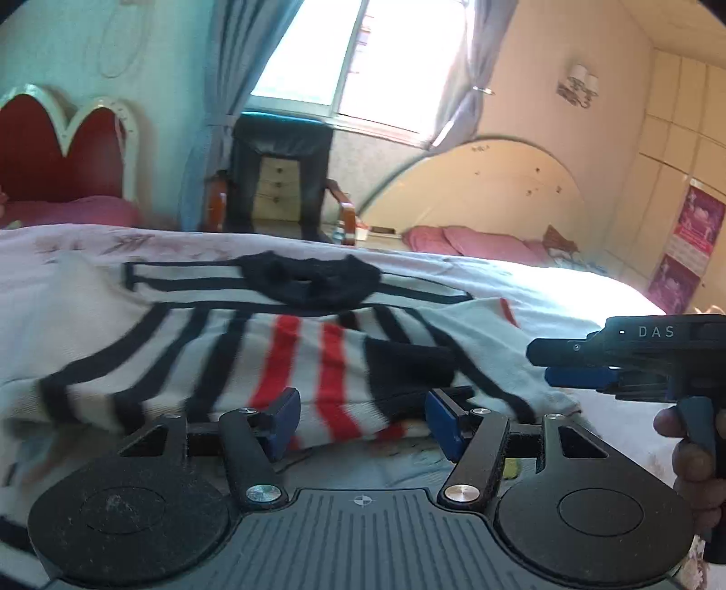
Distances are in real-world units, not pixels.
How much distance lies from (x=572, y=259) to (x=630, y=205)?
0.950m

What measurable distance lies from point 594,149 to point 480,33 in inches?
50.85

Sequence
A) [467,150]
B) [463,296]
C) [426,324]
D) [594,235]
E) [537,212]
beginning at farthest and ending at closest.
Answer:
[594,235]
[537,212]
[467,150]
[463,296]
[426,324]

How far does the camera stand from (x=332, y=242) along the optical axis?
1.422 metres

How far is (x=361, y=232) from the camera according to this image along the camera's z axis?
159.3 centimetres

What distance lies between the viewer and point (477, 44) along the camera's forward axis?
49.34 inches

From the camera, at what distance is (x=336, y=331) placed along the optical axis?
0.268m

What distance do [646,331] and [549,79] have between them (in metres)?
2.201

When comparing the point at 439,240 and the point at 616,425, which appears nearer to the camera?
the point at 616,425

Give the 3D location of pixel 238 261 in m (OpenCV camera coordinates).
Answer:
(-0.133, -0.058, 0.345)

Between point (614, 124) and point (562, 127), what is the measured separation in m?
0.675

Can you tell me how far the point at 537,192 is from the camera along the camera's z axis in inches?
75.29

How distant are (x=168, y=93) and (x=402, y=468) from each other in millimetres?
1679

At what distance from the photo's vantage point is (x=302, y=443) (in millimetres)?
180

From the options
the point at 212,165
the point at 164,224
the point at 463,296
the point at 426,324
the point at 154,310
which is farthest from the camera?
the point at 164,224

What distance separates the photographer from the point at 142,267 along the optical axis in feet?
0.932

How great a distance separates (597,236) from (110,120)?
336.0 cm

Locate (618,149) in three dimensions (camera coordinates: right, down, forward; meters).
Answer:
(2.045, -1.325, 1.898)

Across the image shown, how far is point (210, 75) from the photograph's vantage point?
1.027 meters

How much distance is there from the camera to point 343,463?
0.596 feet

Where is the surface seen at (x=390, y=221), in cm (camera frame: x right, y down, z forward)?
(14.9, -50.3, 178.7)

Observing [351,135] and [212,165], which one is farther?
[351,135]

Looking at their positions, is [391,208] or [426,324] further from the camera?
[391,208]
